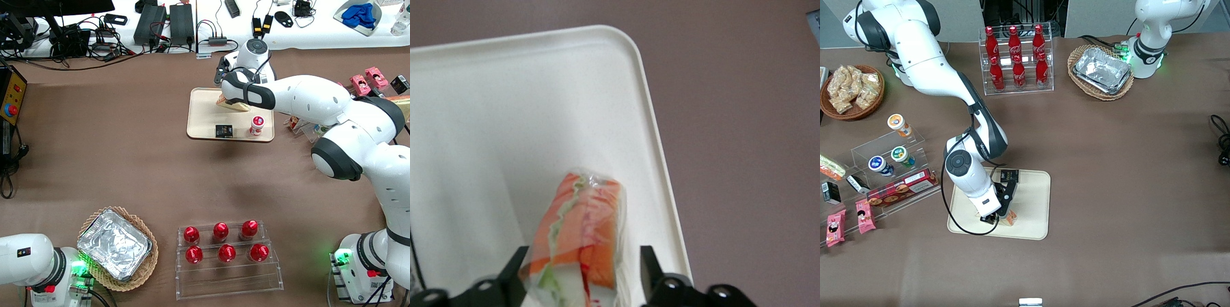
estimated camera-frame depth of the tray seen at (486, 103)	8.5 inches
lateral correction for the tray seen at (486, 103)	left
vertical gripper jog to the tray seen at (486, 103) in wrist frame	up by 3.7 inches
